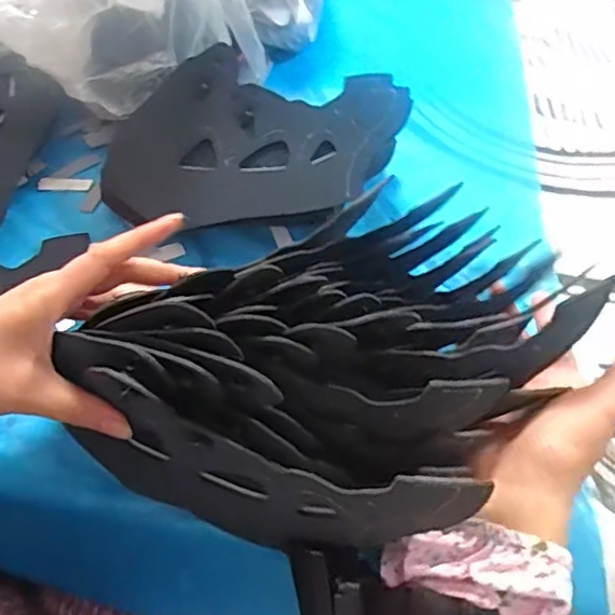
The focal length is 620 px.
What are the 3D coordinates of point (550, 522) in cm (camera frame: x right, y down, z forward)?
(11.1, 9.8, 33.4)

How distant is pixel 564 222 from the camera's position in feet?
1.738

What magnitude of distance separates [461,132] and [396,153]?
0.084m

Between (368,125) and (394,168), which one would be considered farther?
(394,168)

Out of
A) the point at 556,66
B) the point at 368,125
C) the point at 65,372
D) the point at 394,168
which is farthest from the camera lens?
the point at 556,66

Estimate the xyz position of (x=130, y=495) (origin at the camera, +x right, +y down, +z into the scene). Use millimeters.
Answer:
(-106, 107, 370)

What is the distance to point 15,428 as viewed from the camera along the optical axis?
378 millimetres

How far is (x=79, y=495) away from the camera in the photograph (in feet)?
1.207

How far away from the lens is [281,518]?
337 mm

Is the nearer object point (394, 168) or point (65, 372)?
point (65, 372)

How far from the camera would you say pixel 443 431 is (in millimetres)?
329

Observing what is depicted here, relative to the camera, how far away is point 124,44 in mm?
425

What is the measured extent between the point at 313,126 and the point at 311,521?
0.270 m

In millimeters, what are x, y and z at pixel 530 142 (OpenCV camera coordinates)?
(193, -149, 567)

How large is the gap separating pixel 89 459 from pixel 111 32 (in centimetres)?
29.1

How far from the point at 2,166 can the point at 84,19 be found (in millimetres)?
135

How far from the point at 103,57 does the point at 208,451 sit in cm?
29.8

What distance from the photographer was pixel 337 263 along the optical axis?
14.24 inches

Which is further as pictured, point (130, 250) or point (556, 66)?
point (556, 66)

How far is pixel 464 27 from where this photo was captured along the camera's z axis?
649 mm

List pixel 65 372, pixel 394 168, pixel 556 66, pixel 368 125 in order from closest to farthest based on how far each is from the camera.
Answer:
pixel 65 372 → pixel 368 125 → pixel 394 168 → pixel 556 66

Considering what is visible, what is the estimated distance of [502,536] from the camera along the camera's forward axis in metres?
0.326

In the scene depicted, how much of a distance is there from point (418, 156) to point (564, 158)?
0.135 m
